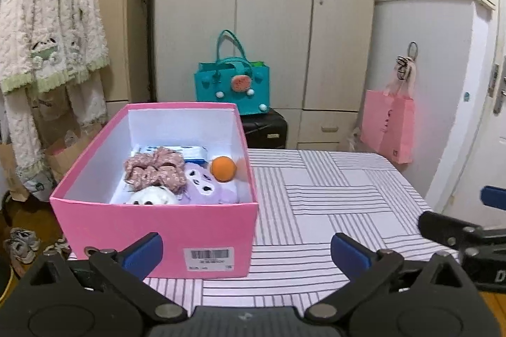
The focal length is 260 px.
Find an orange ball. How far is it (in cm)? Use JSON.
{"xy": [223, 168], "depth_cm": 43.0}
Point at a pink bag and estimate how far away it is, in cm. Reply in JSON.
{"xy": [388, 121], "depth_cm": 98.6}
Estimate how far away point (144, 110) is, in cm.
45.1
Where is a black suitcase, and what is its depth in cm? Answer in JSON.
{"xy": [264, 130], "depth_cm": 106.3}
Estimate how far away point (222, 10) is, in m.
0.97
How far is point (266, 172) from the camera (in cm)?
48.5
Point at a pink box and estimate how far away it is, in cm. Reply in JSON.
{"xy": [91, 217], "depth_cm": 21.6}
